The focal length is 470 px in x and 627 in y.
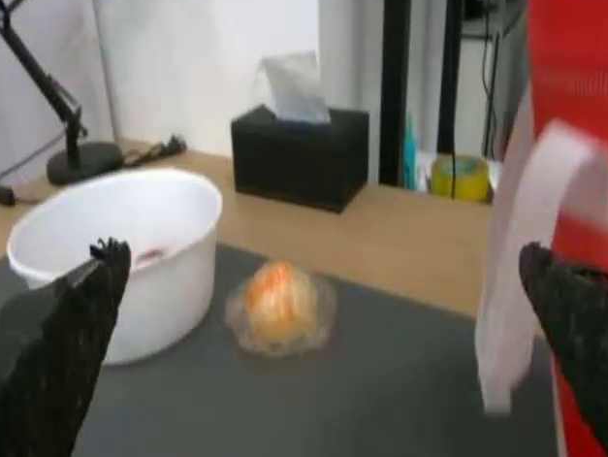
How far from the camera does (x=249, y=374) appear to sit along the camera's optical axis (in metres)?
0.47

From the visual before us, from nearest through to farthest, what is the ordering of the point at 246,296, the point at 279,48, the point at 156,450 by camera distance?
1. the point at 156,450
2. the point at 246,296
3. the point at 279,48

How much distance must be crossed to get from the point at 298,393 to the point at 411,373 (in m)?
0.11

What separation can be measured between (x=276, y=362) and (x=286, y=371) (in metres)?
0.01

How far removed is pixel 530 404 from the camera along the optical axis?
42.1cm

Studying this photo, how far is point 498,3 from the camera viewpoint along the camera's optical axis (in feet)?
6.56

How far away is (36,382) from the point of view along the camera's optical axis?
7.9 cm

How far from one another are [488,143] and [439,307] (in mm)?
1461

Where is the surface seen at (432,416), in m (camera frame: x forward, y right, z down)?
(0.416, 0.113, 0.125)

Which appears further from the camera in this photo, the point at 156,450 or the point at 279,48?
the point at 279,48

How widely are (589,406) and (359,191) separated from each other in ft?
2.34

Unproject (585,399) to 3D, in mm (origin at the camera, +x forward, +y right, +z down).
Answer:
(99, 59, 27)

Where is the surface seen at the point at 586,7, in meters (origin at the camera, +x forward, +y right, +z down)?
(0.160, 0.093, -0.054)

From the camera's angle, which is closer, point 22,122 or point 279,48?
point 279,48

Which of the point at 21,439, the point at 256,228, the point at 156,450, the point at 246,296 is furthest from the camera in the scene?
the point at 256,228

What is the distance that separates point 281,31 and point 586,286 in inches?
31.60

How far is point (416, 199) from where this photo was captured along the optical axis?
77.5 centimetres

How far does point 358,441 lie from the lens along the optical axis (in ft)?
1.30

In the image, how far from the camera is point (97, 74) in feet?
3.40

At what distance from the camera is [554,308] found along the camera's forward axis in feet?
0.36

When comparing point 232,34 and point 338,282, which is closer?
point 338,282

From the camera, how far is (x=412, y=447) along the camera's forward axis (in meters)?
0.39

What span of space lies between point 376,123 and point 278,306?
69.2 centimetres
